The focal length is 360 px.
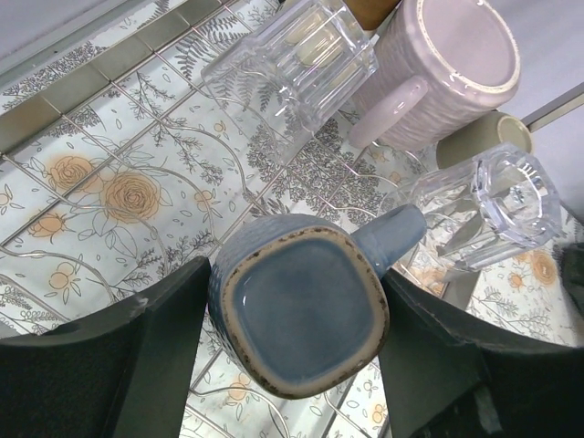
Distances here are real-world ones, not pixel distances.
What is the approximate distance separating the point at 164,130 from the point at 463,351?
27.1cm

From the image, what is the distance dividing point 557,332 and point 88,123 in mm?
495

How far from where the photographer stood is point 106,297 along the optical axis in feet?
0.756

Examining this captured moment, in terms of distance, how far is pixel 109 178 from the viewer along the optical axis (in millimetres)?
253

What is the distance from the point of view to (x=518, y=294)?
1.240 feet

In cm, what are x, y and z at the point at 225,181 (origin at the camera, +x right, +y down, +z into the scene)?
(-5.5, -3.5, 28.7)

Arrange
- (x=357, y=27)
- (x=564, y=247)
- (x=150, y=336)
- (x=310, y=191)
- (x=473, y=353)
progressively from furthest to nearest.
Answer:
1. (x=564, y=247)
2. (x=310, y=191)
3. (x=357, y=27)
4. (x=150, y=336)
5. (x=473, y=353)

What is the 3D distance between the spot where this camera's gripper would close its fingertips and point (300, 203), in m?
0.162

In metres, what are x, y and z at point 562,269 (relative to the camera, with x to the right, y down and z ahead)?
(0.317, 0.054, 0.414)

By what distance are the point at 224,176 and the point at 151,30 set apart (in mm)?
143

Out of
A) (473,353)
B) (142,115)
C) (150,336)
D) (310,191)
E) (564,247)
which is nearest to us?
(473,353)

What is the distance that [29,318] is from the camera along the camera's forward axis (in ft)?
0.695

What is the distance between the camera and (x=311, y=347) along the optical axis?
3.85 inches

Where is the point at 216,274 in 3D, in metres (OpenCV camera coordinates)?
(-0.025, 0.016, 0.113)

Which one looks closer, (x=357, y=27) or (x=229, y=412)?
(x=357, y=27)

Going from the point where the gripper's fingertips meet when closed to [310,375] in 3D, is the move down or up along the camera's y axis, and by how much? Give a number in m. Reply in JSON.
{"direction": "down", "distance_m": 0.023}

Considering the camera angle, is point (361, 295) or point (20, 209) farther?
point (20, 209)

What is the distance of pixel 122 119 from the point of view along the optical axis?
0.269m

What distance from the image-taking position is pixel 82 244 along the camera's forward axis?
23.4cm

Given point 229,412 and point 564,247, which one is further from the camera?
point 564,247

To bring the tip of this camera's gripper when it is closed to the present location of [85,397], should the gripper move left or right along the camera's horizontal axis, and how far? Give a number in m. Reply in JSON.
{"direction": "left", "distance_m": 0.035}

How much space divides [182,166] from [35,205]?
100mm

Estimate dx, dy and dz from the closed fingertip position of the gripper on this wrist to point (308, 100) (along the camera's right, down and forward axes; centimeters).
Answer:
(1.3, -9.7, 7.7)

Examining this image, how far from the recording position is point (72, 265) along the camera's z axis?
0.228 meters

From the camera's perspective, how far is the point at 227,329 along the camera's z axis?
0.310 feet

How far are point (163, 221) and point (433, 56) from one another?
214mm

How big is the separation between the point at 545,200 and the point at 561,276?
274 mm
